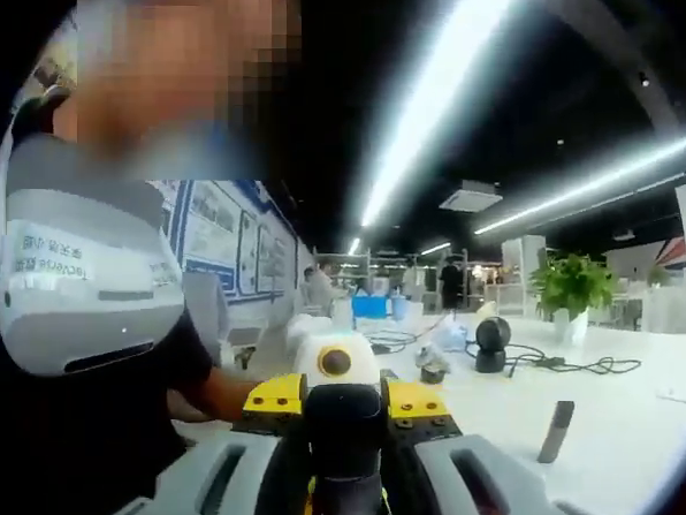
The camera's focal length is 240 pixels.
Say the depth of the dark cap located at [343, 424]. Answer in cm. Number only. 8.1
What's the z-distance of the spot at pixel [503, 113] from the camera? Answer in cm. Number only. 180.2
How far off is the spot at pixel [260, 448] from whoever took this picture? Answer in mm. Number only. 49
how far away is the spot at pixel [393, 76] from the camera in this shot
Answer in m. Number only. 1.679
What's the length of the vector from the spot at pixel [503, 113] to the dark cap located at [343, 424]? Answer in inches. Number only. 113.4
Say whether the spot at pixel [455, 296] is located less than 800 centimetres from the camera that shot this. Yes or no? yes
